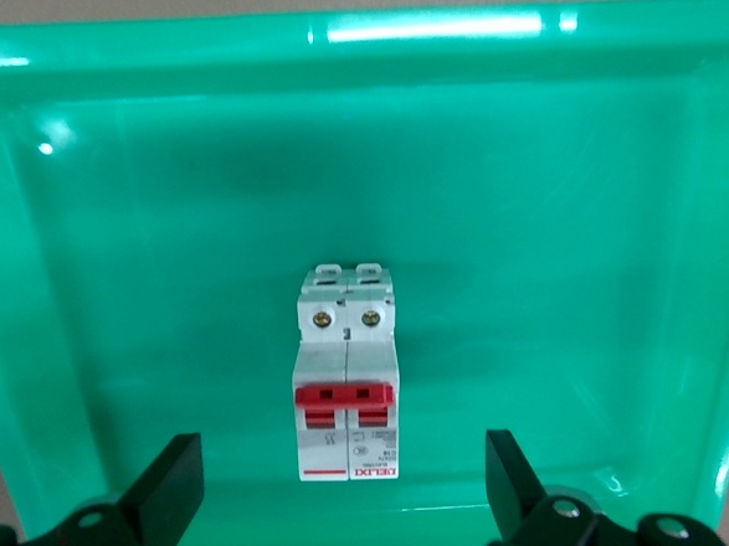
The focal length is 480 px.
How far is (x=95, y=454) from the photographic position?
0.244 meters

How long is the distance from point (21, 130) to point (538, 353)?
0.241 m

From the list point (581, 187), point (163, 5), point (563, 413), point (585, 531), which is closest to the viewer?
point (585, 531)

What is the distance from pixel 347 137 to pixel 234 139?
46 millimetres

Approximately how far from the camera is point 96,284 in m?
0.215

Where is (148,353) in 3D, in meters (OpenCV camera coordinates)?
(-0.101, 0.037, 0.227)

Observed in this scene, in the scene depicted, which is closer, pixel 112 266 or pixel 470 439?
pixel 112 266

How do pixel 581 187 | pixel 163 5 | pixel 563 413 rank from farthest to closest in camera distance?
1. pixel 563 413
2. pixel 581 187
3. pixel 163 5

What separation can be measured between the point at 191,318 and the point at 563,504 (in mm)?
172

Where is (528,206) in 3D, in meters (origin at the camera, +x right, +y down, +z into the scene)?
(0.070, -0.029, 0.204)

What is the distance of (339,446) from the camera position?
0.556 ft

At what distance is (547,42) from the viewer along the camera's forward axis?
0.168 metres

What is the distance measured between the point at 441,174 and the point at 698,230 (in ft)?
0.372

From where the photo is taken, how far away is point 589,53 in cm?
17.2

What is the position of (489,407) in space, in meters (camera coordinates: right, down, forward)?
(0.063, 0.067, 0.240)

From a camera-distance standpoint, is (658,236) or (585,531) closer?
(585,531)

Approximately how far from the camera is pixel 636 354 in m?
0.230

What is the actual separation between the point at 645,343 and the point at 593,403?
0.040m

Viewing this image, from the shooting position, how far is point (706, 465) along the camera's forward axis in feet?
0.737

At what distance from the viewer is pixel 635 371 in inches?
9.17

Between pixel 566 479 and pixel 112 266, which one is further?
pixel 566 479

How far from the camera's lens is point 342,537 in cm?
25.5

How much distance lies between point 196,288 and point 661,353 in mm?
220
